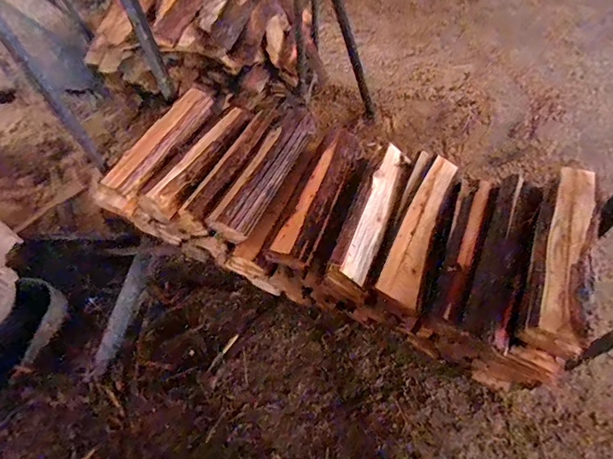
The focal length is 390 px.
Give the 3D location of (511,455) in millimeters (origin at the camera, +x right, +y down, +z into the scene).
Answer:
(636, 702, 1220)

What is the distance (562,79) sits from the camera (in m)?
2.255

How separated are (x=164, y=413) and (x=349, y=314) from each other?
71.2 centimetres

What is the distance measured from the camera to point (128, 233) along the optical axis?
1732 mm

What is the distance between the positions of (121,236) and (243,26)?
1.070m

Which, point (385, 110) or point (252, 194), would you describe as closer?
point (252, 194)

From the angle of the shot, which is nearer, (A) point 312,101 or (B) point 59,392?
(B) point 59,392

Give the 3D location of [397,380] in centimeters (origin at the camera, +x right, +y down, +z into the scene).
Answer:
(31.3, 52.3, 135.7)

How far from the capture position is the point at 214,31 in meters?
1.732

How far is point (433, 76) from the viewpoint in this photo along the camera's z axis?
243.0 centimetres

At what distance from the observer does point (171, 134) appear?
141.8 centimetres

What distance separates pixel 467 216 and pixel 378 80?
5.621 feet

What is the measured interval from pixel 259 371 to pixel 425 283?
700 mm

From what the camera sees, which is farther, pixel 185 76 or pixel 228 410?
pixel 185 76

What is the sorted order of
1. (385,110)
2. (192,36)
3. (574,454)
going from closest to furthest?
(574,454)
(192,36)
(385,110)

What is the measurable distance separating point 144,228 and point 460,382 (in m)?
1.255

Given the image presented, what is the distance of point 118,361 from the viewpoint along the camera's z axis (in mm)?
1393

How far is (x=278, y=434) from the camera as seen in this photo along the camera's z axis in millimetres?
1297

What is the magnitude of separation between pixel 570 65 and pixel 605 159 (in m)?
0.730

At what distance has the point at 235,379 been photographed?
1.404 meters

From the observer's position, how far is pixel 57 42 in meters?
2.170

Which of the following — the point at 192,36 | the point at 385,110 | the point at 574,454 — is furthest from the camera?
the point at 385,110

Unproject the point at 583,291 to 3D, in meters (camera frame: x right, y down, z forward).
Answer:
(0.628, 0.140, 0.893)
